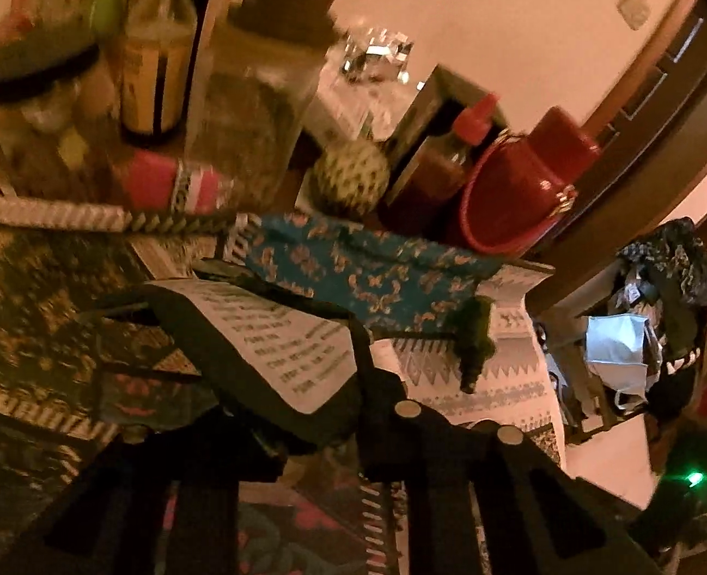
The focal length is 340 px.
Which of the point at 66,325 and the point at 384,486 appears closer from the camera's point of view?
the point at 66,325

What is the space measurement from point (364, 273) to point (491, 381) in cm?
16.8

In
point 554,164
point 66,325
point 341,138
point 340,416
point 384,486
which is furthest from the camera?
point 341,138

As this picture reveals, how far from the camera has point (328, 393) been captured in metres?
0.08

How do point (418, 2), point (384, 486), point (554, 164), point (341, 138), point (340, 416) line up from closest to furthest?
point (340, 416) < point (384, 486) < point (554, 164) < point (341, 138) < point (418, 2)

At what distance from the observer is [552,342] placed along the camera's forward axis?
1456mm

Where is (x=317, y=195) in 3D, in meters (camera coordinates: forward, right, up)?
(0.300, -0.033, 0.084)

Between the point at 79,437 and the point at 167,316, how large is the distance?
16.6 cm

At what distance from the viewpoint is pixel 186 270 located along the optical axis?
23.1 cm

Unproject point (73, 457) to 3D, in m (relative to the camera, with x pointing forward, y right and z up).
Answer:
(0.134, -0.170, -0.113)

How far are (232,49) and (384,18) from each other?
1.159 ft

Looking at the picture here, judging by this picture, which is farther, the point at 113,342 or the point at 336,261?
the point at 336,261

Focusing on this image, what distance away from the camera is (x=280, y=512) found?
0.585 feet

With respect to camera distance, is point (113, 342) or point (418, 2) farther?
point (418, 2)

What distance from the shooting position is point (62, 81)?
10.7 cm

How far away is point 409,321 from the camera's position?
11.78 inches

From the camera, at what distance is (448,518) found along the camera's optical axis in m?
0.05

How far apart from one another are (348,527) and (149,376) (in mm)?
170

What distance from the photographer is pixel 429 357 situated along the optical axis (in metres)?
0.29

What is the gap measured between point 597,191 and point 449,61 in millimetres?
1261

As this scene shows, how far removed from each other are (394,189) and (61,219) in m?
0.30

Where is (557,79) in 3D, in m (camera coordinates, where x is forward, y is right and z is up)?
(0.481, 0.424, 0.399)

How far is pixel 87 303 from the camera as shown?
182mm
